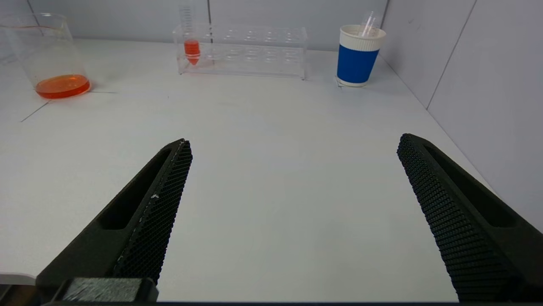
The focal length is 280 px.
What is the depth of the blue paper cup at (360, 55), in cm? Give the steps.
Actual size ~ 6.3 cm
Edges: (338, 54), (376, 57)
Size in the image = sqrt((376 - 338)**2 + (57 - 54)**2) = 38 px
Distance from the camera = focal length * actual size / size in the image = 280 * 6.3 / 38 = 46.4 cm
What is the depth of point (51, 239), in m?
0.236
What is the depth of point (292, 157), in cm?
33.8
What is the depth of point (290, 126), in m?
0.393
